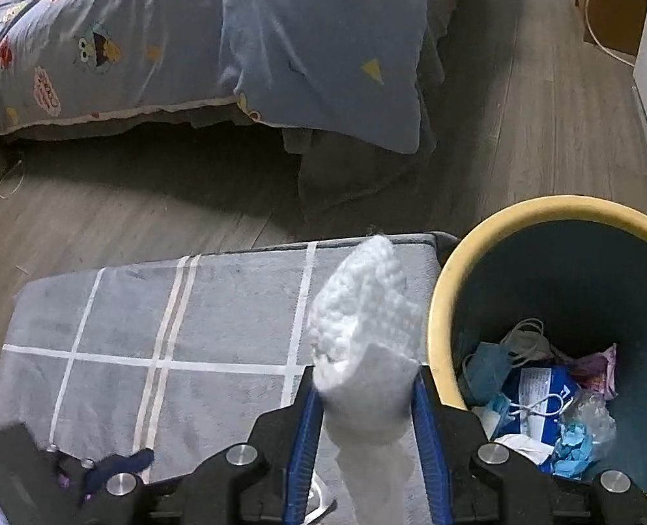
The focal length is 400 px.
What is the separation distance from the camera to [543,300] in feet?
1.223

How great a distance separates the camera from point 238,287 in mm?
350

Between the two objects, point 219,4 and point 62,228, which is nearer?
point 219,4

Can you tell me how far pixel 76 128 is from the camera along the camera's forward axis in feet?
3.089

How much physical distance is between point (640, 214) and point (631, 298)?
9.0 centimetres

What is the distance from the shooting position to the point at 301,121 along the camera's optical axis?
0.525 metres

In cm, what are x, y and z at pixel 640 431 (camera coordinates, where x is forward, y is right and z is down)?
(27.5, 30.8, 16.5)

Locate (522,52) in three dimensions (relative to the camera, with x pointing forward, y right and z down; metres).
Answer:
(0.925, 0.546, -0.612)

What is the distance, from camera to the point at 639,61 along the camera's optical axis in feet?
2.197

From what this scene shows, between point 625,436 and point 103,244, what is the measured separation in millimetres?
965

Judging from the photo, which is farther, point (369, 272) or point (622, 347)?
point (622, 347)

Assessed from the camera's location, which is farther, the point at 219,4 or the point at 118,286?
the point at 219,4

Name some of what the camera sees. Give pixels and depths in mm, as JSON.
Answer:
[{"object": "bed", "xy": [217, 8], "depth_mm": 472}, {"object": "white paper towel", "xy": [367, 327], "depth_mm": 108}, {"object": "grey rug", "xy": [178, 353], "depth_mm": 327}]

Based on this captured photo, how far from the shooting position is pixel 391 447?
130 millimetres

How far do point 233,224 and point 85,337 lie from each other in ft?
1.322

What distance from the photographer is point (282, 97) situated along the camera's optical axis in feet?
1.638

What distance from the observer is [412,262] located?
0.322m

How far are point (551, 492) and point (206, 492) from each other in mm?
68
